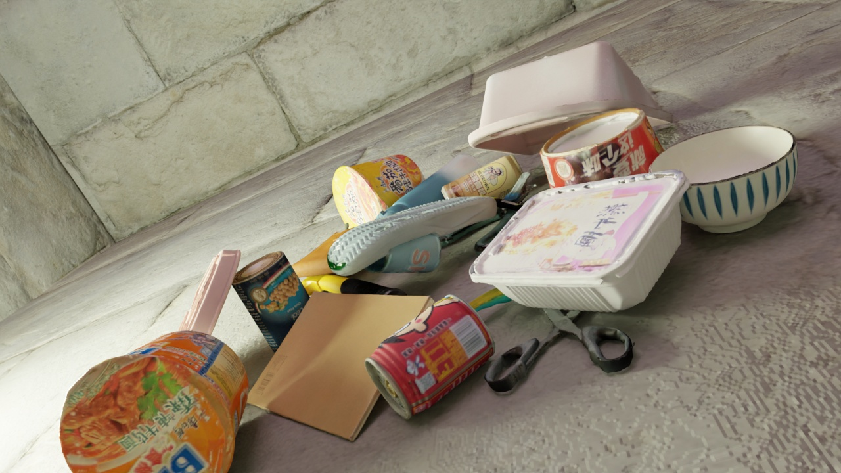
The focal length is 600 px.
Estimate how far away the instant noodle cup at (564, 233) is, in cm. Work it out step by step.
Opposite edges: (468, 269), (681, 236)
Physical size across the line of sight ≈ 18.9 cm
Apparent size = √((681 - 468)² + (269 - 236)²) = 216 px
Distance = focal length · physical size / apparent size = 600 · 18.9 / 216 = 52.5 cm
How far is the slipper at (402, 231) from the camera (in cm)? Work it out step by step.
Opposite edges: (328, 265), (493, 198)
Physical size across the line of sight ≈ 21.9 cm
Apparent size = √((493 - 328)² + (265 - 198)²) = 178 px
Distance = focal length · physical size / apparent size = 600 · 21.9 / 178 = 73.8 cm
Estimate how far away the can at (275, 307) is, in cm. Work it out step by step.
Opposite edges: (240, 269), (284, 339)
Physical size across the line of sight ≈ 10.3 cm
Apparent size = √((284 - 240)² + (339 - 269)²) = 83 px
Distance = focal length · physical size / apparent size = 600 · 10.3 / 83 = 74.5 cm
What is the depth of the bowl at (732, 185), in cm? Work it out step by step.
Opposite edges: (649, 168), (797, 167)
Physical size across the line of sight ≈ 13.2 cm
Apparent size = √((797 - 649)² + (168 - 167)²) = 148 px
Distance = focal length · physical size / apparent size = 600 · 13.2 / 148 = 53.5 cm
